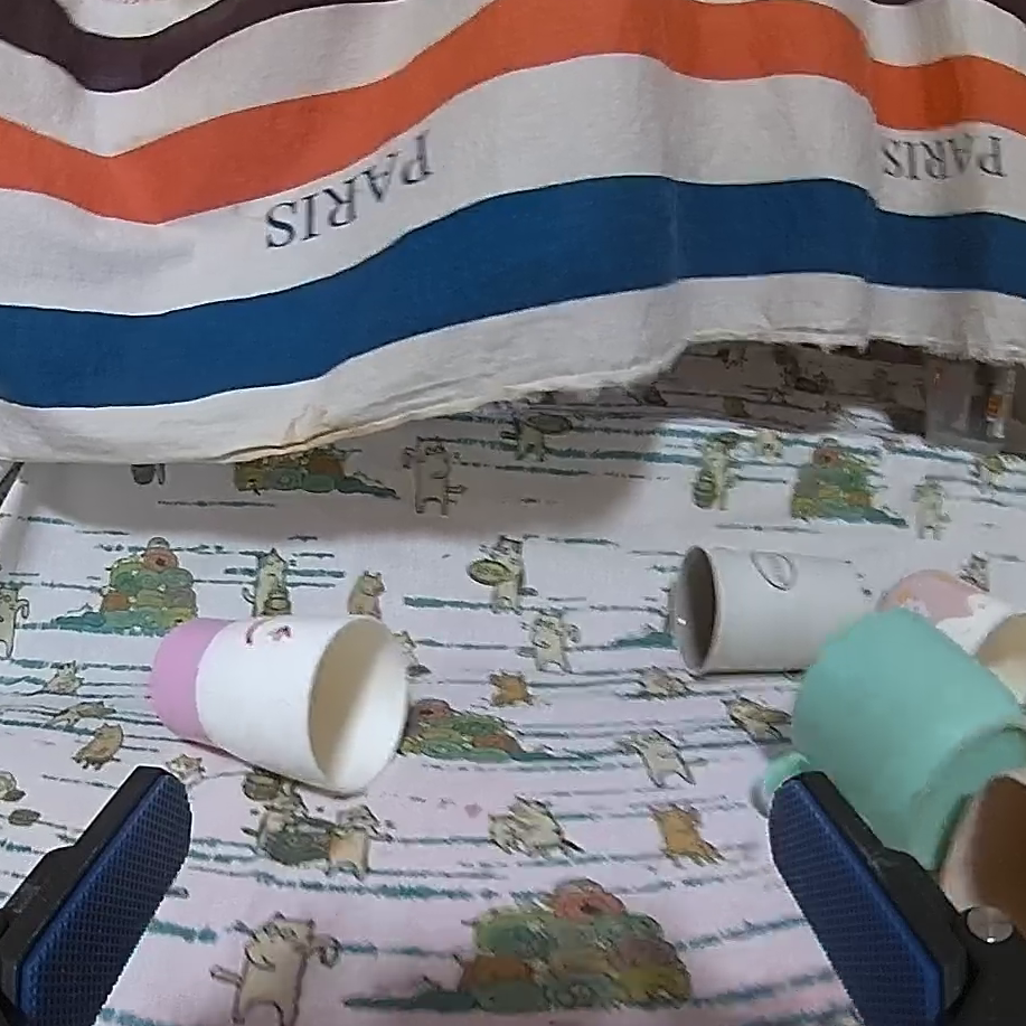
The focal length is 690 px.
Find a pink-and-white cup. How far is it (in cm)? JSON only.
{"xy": [308, 697], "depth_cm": 25.8}
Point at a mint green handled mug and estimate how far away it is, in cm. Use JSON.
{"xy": [904, 723], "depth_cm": 21.9}
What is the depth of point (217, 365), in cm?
37.1
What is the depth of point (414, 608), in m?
0.453
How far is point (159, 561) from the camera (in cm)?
43.7
